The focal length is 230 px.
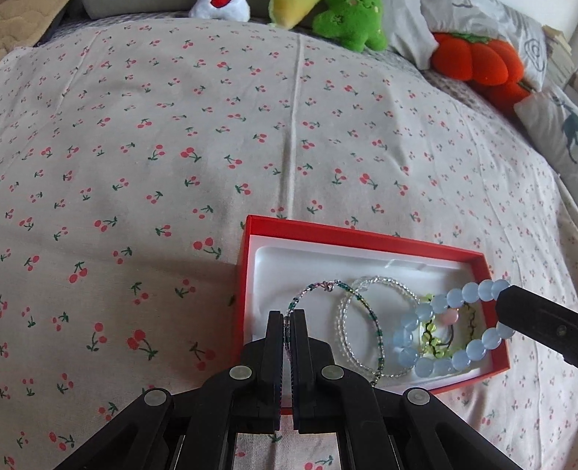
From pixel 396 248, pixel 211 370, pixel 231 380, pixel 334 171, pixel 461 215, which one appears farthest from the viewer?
pixel 461 215

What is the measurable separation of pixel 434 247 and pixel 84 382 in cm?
23.6

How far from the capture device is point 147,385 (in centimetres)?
12.0

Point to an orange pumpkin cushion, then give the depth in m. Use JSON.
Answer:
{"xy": [472, 61], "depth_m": 0.503}

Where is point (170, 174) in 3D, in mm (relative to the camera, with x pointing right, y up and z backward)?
(-94, 49, -199)

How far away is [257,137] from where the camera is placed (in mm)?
244

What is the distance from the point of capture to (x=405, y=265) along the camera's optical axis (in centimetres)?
16.8

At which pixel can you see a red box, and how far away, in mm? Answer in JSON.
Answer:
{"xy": [361, 235], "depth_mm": 150}

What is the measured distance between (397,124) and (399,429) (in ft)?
1.076

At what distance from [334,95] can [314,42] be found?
0.413ft

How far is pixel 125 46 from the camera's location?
9.87 inches

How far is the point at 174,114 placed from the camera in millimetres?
236

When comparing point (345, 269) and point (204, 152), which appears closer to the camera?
point (345, 269)

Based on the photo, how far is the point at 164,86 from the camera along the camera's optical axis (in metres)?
0.252

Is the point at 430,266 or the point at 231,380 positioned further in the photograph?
the point at 430,266

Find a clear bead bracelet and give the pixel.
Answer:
(395, 287)

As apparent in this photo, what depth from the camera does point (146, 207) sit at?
0.180 metres

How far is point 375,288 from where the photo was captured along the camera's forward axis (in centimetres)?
15.6

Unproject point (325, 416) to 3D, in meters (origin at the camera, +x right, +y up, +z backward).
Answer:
(0.010, -0.050, -0.063)

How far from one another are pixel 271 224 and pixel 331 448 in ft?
0.459

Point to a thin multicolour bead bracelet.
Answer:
[372, 320]
